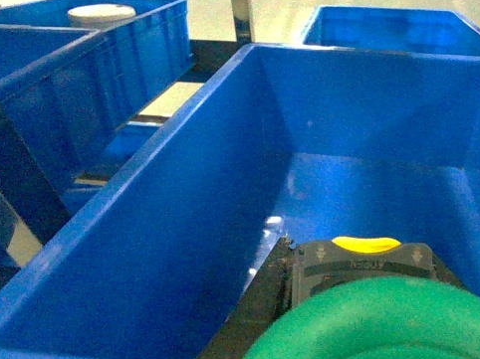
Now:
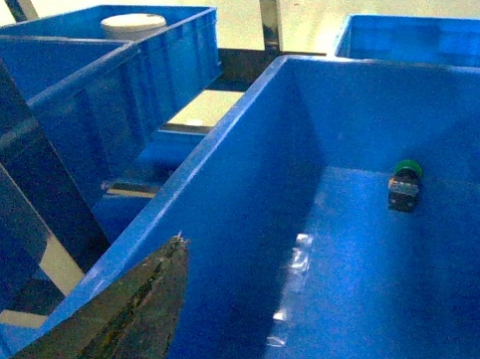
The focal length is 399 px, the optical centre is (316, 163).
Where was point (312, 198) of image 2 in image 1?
[281, 183]
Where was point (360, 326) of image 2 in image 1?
hidden
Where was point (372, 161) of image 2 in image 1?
[341, 147]
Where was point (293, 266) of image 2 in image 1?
[261, 246]
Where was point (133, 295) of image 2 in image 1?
on the gripper
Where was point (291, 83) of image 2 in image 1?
[258, 69]
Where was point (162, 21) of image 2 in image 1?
[132, 11]
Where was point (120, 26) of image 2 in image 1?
[89, 16]
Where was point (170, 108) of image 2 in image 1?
[141, 99]
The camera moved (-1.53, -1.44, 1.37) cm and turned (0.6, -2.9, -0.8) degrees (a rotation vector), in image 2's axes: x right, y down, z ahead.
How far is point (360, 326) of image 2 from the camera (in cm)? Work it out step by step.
In image 1: hidden, so can't triangulate
Depth ≈ 38.6 cm
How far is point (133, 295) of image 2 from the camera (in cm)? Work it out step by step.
In image 1: it moves with the camera, so can't triangulate
Depth ≈ 7.5 cm
